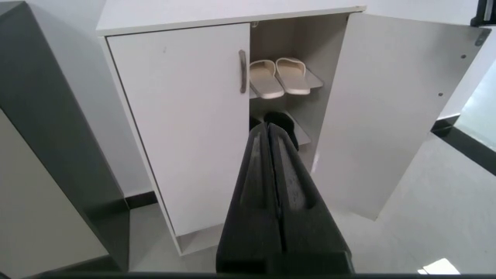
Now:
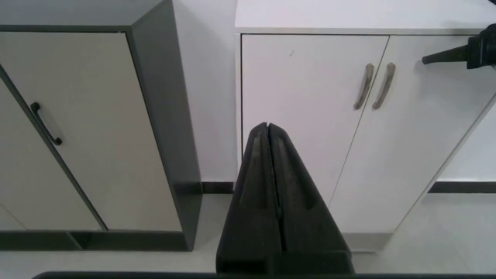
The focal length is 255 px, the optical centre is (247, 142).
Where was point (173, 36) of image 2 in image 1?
[47, 49]
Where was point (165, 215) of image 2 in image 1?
[84, 241]
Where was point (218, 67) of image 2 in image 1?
[111, 76]
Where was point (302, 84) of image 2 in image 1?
[183, 78]
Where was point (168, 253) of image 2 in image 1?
out of view
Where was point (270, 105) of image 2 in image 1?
[159, 103]
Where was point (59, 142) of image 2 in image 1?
out of view
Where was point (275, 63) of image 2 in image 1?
[150, 60]
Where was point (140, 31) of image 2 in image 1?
out of view
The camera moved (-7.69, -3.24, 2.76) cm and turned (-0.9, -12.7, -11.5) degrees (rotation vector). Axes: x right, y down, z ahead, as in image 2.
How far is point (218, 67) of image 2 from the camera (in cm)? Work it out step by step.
Match in image 1: (111, 76)
Lens distortion: small
Without the rotation = (111, 76) rotated by (0.9, 12.7, 11.5) degrees = (191, 59)
Shift in x = 191 - 218 = -27 px
Pixels from centre = 191 - 247 = -56 px
Depth = (focal length * move right - pixels from centre * move ahead) / shift = (255 * (-7.69) - (-56) * 2.76) / (-27) = (-1960.95 - (-154.56)) / (-27) = -1806.39 / (-27) = 66.9 cm
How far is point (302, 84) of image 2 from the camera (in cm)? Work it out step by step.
Match in image 1: (183, 78)
Lens distortion: small
Without the rotation = (183, 78) rotated by (0.9, 12.7, 11.5) degrees = (254, 70)
Shift in x = 254 - 302 = -48 px
Pixels from centre = 254 - 247 = 7 px
Depth = (focal length * move right - pixels from centre * move ahead) / shift = (255 * (-7.69) - 7 * 2.76) / (-48) = (-1960.95 - 19.32) / (-48) = -1980.27 / (-48) = 41.3 cm
